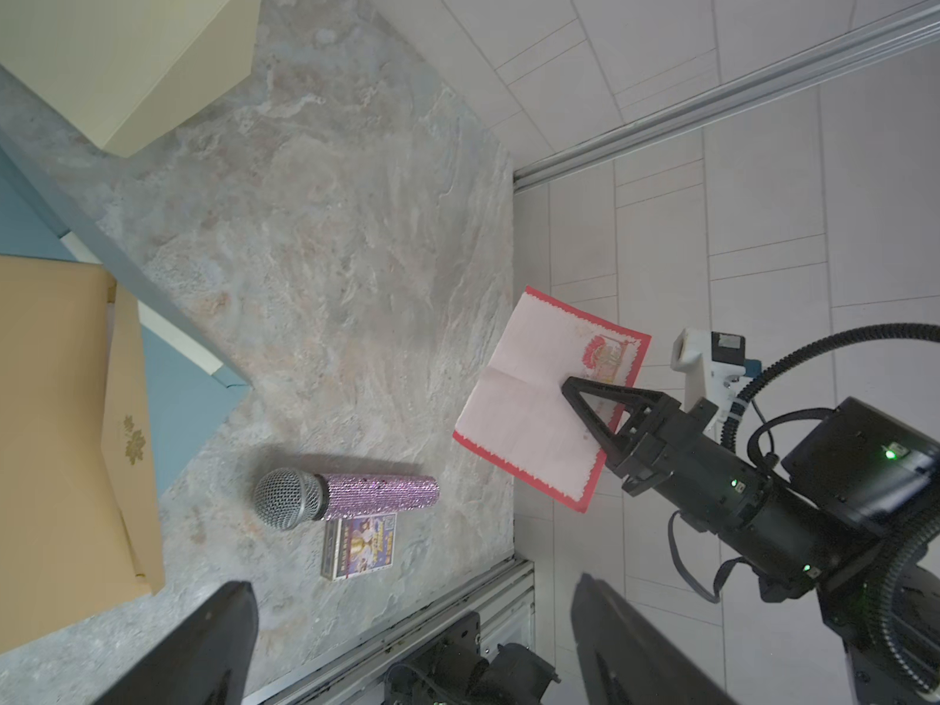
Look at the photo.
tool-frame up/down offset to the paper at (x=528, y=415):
4.7 inches down
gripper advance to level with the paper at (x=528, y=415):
10.1 inches
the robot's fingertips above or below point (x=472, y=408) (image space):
below
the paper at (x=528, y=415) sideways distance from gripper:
4.3 inches to the right
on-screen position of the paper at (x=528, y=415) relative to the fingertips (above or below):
above
